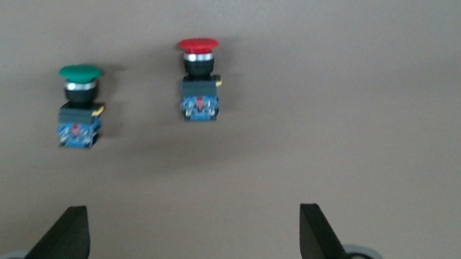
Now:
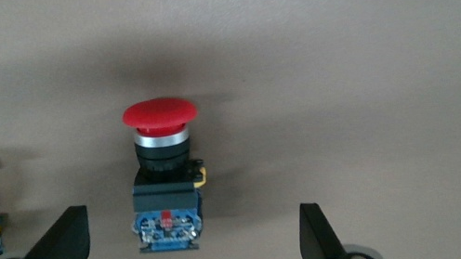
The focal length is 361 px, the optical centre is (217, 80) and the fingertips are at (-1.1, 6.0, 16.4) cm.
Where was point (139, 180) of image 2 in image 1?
[186, 79]
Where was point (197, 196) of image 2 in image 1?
[216, 91]
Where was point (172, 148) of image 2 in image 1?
[204, 62]
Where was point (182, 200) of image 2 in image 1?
[209, 90]
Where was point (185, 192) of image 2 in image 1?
[210, 86]
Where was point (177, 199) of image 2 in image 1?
[206, 90]
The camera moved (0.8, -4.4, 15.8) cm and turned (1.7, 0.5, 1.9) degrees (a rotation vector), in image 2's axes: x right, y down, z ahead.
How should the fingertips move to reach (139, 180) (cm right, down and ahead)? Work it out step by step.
Match in image 1: (186, 79)
Lens distortion: small
Corrected for the turn = (186, 79) rotated by (-1.7, -0.5, -1.9) degrees = (183, 91)
Parallax in y = 91 - 180 = -89 px
Pixels from centre = 91 - 80 = 11 px
Depth = (focal length * move down - pixels from centre * move ahead) / parallax = (361 * (-4.4) - 11 * 15.8) / (-89) = (-1588.4 - 173.8) / (-89) = -1762.2 / (-89) = 19.8 cm
Right of the camera = (x - centre x) * depth / focal length = (139 - 217) * 19.8 / 361 = -4.3 cm
Down from the camera = (y - centre y) * depth / focal length = (180 - 80) * 19.8 / 361 = 5.5 cm
Offset = (right, down, depth) - fingertips = (-4.3, 5.5, 19.8) - (-1.1, 6.0, 16.4) = (-3.2, -0.5, 3.4) cm
Between the fingers? no
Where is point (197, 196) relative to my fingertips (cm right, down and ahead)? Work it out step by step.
Match in image 1: (216, 91)
Lens distortion: small
Corrected for the turn = (216, 91) rotated by (-1.7, -0.5, -1.9) degrees = (213, 102)
Parallax in y = 102 - 196 = -94 px
Pixels from centre = 102 - 80 = 22 px
Depth = (focal length * move down - pixels from centre * move ahead) / parallax = (361 * (-4.4) - 22 * 15.8) / (-94) = (-1588.4 - 347.6) / (-94) = -1936 / (-94) = 20.6 cm
Right of the camera = (x - centre x) * depth / focal length = (197 - 217) * 20.6 / 361 = -1.1 cm
Down from the camera = (y - centre y) * depth / focal length = (196 - 80) * 20.6 / 361 = 6.6 cm
Offset = (right, down, depth) - fingertips = (-1.1, 6.6, 20.6) - (-1.1, 6.0, 16.4) = (0.0, 0.6, 4.2) cm
Between the fingers? no
